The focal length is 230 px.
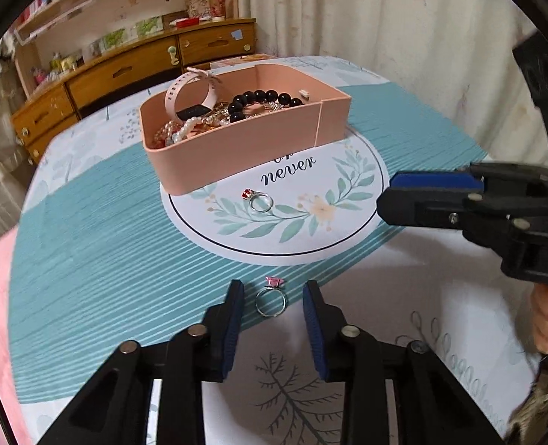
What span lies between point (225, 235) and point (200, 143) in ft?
0.216

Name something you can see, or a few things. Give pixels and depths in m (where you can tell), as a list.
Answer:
- tablecloth (84,238): 0.147 m
- pink-stone ring (270,302)

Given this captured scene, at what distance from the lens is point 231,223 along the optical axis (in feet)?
0.514

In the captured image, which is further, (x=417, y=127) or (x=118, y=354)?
(x=417, y=127)

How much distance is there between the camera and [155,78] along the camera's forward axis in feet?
2.408

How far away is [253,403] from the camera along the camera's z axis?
0.092 m

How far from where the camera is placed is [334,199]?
0.560ft

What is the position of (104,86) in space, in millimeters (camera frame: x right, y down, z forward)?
(-687, -564, 626)

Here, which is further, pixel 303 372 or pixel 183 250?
pixel 183 250

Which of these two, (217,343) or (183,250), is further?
(183,250)

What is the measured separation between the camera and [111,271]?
132mm

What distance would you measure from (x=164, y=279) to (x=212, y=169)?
89 mm

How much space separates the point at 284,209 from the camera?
16.5cm

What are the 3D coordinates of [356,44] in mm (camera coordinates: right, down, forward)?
(231, -496, 468)

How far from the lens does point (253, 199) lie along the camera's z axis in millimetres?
170

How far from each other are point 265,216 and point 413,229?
0.115 m

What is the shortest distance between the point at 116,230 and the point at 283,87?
0.243 m

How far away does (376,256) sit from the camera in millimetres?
143
